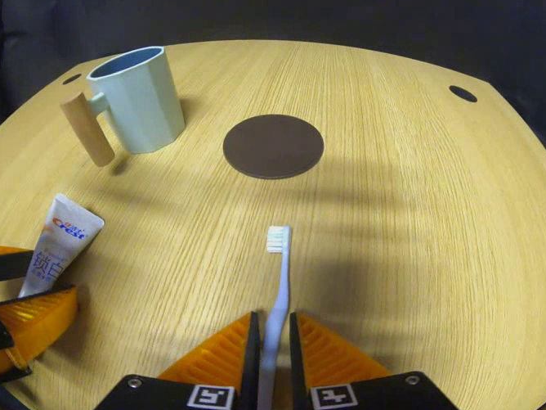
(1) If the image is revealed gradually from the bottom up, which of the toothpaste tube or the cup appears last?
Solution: the cup
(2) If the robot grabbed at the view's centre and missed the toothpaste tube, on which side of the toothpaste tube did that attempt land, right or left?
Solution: right
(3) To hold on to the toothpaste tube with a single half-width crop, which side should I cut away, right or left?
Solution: right
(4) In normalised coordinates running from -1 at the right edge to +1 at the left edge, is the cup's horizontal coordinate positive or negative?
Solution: positive
